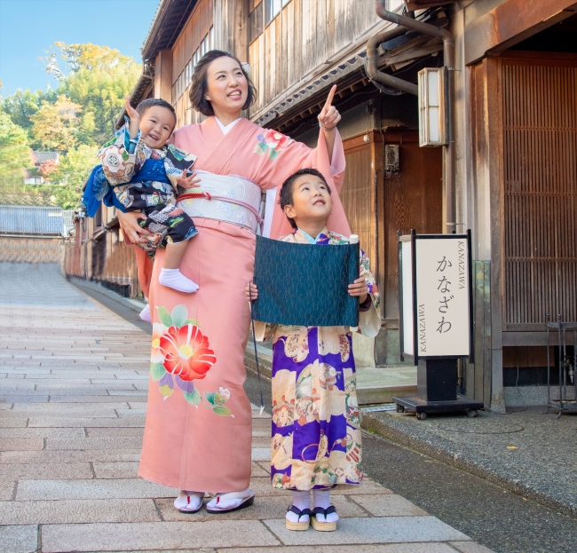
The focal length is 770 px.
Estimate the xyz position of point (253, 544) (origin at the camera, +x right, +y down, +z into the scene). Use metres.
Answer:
(-0.15, 1.17, 3.35)

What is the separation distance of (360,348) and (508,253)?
148 inches

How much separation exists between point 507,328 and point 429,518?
3312 millimetres

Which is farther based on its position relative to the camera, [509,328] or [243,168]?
[509,328]

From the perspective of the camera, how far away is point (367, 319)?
385 cm

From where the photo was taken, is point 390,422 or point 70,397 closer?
point 390,422

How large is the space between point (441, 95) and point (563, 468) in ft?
12.2

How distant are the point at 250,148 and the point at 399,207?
6122mm

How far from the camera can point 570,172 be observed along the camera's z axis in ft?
22.9

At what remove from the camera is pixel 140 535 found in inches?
135

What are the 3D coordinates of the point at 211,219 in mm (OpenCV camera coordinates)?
(-402, -297, 4023)

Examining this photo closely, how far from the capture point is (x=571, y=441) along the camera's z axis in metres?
5.55

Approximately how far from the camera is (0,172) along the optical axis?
73000mm

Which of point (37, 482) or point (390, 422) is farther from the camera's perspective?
point (390, 422)

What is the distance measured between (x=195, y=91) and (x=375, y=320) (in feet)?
5.26

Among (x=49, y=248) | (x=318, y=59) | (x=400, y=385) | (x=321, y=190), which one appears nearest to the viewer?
(x=321, y=190)

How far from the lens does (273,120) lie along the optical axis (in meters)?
11.8

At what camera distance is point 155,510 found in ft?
12.7

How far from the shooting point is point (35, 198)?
75.3 meters

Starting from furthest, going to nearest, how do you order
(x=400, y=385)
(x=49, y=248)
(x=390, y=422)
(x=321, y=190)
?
1. (x=49, y=248)
2. (x=400, y=385)
3. (x=390, y=422)
4. (x=321, y=190)

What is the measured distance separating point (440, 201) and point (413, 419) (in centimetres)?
425

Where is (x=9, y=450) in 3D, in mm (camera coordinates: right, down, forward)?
(-1904, 1187, 5242)

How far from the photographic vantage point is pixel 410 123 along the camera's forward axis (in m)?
9.84
